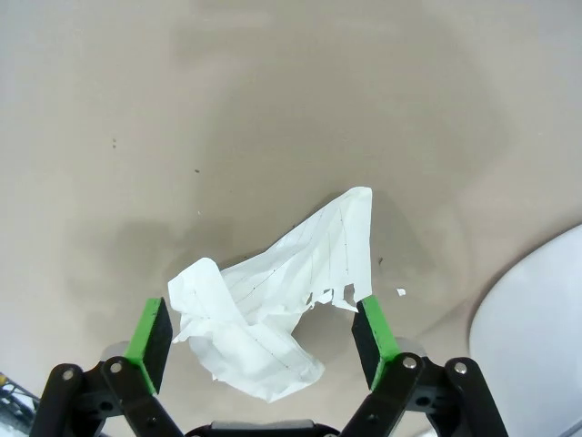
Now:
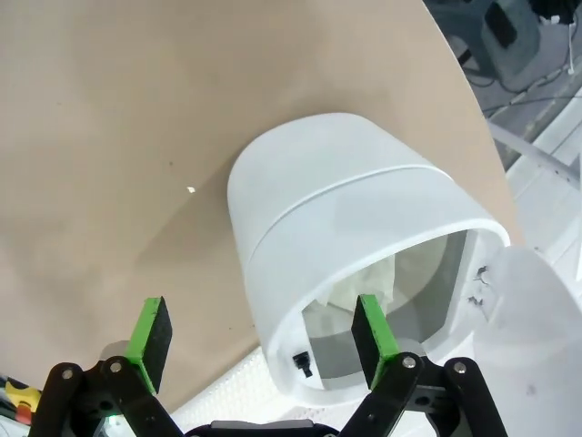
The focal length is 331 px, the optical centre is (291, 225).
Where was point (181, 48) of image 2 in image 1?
[414, 90]
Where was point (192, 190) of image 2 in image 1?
[405, 295]
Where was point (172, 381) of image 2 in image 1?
out of view
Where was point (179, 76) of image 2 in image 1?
[410, 136]
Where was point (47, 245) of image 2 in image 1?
[184, 348]
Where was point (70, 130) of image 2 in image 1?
[221, 215]
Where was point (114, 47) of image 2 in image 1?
[295, 82]
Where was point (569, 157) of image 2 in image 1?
out of view
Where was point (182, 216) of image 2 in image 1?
hidden
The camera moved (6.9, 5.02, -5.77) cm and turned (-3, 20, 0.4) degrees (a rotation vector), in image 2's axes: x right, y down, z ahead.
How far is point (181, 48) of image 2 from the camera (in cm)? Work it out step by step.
Same point in image 1: (414, 90)
Lens distortion: too large to triangulate
Estimated depth: about 16.7 cm
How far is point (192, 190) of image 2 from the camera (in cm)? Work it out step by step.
Same point in image 1: (405, 295)
Lens distortion: too large to triangulate
Estimated depth: about 22.4 cm
